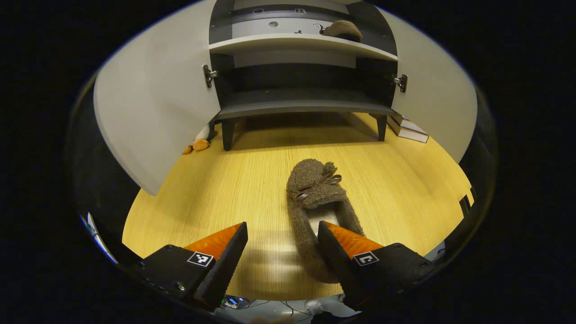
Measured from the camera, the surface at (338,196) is 0.17 meters away.
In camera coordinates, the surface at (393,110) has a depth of 0.28 meters.
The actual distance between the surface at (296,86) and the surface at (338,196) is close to 0.46 meters.
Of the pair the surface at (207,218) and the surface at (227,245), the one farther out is the surface at (207,218).
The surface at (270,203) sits 0.24 meters from the camera.
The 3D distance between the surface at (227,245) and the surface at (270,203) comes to 0.14 meters.
